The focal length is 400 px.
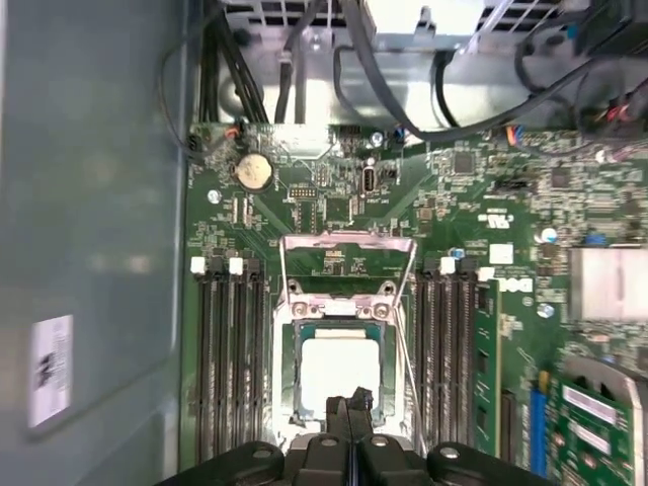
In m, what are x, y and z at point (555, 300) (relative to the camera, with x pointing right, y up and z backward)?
(0.137, -0.030, -0.235)

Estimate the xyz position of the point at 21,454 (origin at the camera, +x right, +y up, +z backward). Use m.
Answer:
(-0.081, -0.056, -0.107)

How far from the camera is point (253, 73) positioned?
25.5 centimetres

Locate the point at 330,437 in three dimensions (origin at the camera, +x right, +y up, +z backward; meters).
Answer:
(0.002, -0.053, -0.112)

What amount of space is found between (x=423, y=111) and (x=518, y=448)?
21.0 cm

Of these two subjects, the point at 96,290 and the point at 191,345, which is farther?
the point at 191,345

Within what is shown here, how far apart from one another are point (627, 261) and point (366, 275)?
15.1 cm

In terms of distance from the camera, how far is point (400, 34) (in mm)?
158

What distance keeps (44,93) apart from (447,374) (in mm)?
223

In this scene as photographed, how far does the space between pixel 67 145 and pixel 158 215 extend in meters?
0.08

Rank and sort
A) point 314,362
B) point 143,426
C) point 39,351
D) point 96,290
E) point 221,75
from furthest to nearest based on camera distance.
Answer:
point 221,75 → point 314,362 → point 143,426 → point 96,290 → point 39,351

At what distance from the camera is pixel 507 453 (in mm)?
230

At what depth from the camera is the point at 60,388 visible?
4.87 inches

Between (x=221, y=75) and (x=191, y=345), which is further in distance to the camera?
(x=221, y=75)

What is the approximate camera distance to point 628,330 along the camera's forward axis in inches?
9.21

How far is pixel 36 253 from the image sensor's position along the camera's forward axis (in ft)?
0.36

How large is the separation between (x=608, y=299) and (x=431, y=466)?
18.6cm

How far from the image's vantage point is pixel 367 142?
23.7cm

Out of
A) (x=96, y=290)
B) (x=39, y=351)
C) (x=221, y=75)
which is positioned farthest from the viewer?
(x=221, y=75)

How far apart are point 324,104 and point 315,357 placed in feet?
0.51

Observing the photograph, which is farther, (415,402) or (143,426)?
(415,402)

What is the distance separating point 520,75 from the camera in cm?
22.7

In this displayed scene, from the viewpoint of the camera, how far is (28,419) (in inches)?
4.34
